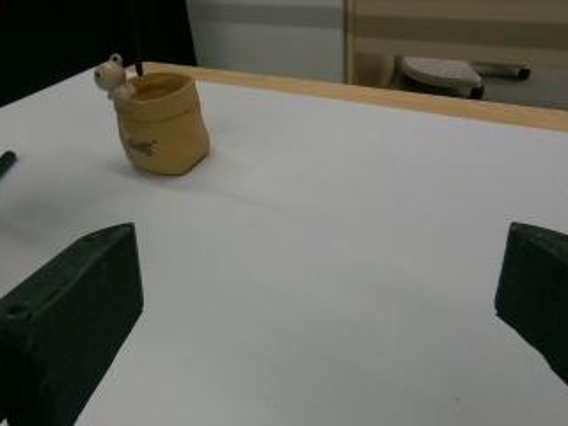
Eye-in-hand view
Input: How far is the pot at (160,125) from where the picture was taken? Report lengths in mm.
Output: about 336 mm
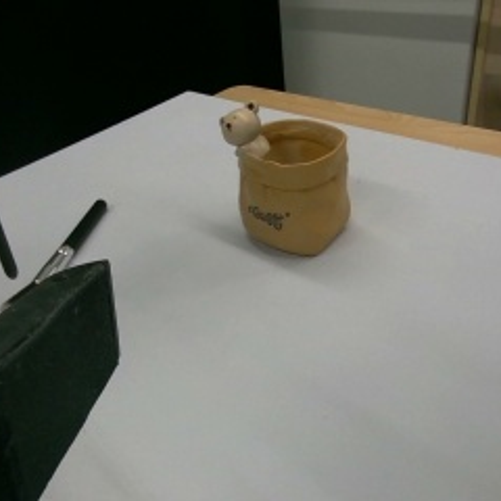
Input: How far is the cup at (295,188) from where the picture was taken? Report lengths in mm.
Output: about 298 mm
